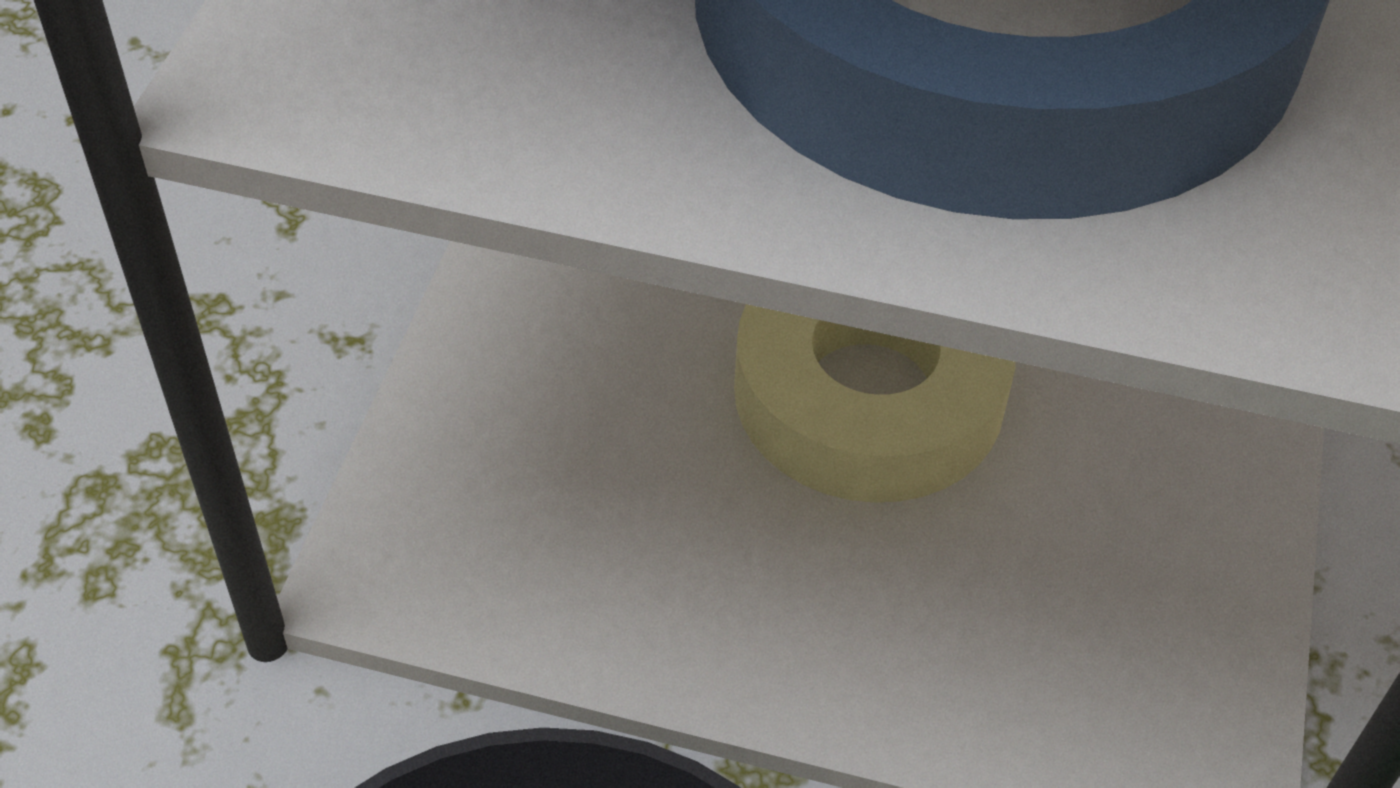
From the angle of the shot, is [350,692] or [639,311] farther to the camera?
[639,311]

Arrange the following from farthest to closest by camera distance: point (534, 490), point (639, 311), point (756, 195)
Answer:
1. point (639, 311)
2. point (534, 490)
3. point (756, 195)

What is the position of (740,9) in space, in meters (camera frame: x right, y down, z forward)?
(0.007, -0.062, 0.299)

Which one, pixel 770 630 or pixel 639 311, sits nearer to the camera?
pixel 770 630

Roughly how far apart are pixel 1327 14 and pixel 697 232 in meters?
0.127

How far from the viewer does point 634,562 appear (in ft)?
1.438

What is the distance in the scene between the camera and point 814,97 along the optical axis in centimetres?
29.4

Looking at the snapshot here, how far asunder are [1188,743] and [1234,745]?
0.40 inches

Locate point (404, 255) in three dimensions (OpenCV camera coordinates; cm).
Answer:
(-8.2, -3.8, 50.8)

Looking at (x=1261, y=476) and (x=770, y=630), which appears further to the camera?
(x=1261, y=476)

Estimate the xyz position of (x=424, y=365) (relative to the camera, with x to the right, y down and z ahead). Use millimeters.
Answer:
(-71, -7, 475)

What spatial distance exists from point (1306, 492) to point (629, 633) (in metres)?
0.172

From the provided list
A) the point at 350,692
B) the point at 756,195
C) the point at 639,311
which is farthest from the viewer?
the point at 639,311

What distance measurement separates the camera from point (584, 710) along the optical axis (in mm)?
415

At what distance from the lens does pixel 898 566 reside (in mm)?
439

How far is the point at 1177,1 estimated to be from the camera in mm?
332

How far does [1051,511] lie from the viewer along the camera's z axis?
0.450m

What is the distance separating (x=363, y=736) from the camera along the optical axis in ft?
1.365

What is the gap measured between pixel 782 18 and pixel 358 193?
74 mm

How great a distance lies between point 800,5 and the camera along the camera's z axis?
29.2cm

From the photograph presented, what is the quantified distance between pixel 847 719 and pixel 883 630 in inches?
0.99

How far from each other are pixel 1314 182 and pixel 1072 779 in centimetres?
15.8

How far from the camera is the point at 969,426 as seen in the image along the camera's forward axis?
0.442 metres
